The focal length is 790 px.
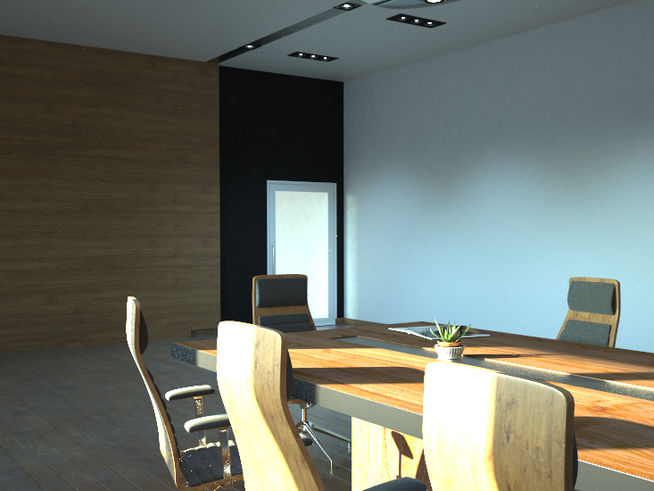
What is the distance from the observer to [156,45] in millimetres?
9835

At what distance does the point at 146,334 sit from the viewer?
3118mm

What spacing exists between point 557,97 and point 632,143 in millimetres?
1133

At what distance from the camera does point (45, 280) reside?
9.66m

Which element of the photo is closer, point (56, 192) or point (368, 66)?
point (56, 192)

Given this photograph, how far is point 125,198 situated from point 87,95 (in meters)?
1.34

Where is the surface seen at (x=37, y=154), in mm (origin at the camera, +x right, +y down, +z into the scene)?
(-3455, -1083, 9606)

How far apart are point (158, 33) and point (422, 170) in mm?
3782

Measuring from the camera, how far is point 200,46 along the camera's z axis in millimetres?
9914

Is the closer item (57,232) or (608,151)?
(608,151)

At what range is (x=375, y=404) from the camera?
2.77 meters

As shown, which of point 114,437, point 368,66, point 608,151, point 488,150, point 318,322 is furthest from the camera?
point 318,322

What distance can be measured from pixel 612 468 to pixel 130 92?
9214 millimetres

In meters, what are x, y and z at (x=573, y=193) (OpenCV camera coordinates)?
(2.67, -0.57, 8.49)

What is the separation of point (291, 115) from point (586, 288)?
24.9ft

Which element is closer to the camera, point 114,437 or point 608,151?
point 114,437

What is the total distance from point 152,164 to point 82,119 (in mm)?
1026

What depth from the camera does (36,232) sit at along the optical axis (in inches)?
378

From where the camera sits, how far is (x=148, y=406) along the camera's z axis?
21.0 feet

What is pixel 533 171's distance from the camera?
353 inches

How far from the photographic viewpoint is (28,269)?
9550 mm

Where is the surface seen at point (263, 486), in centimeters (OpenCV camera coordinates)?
(-20, 76, 248)

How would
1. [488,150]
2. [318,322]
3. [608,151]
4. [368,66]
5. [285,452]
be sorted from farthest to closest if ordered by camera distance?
[318,322], [368,66], [488,150], [608,151], [285,452]
